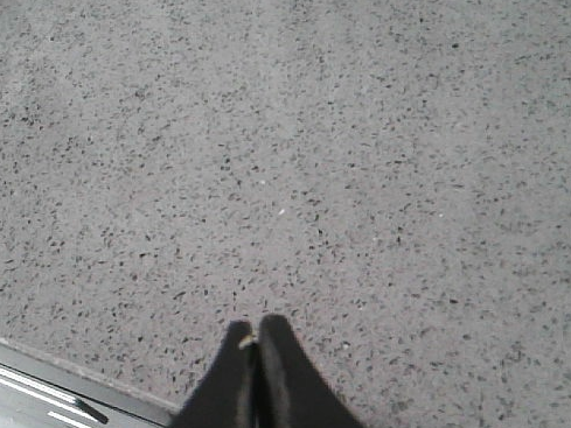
From the viewpoint of this photo, the point at (159, 138) is 291 mm away.
The distance between the lens and the point at (507, 44) is 300 mm.
The estimated depth of the point at (140, 287) from the camera is 244 mm.
From the camera, the point at (111, 23) is more distant than the point at (452, 175) by 88 mm.
In camera coordinates, the point at (40, 232) has a depth of 266 mm.
The point at (342, 114) lies at roughly 287 mm from the camera.
